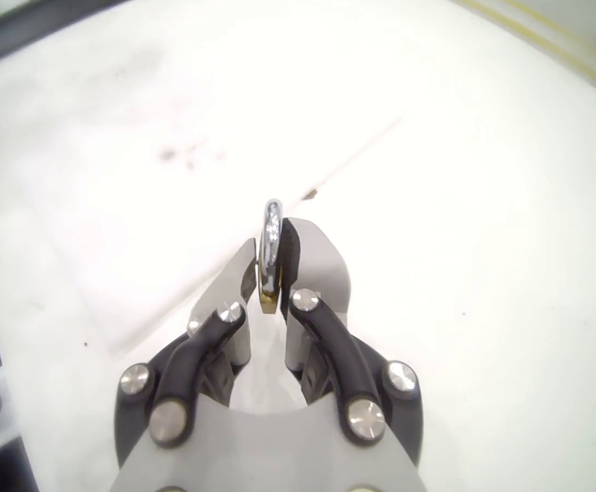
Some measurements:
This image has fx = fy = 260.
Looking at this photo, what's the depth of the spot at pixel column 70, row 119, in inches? 9.4 in
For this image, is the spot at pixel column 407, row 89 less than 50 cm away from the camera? yes
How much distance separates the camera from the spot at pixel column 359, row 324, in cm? 17.2 cm
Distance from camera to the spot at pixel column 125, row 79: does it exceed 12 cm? yes
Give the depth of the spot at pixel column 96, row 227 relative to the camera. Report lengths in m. 0.191 m
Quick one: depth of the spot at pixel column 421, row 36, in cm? 29.6 cm
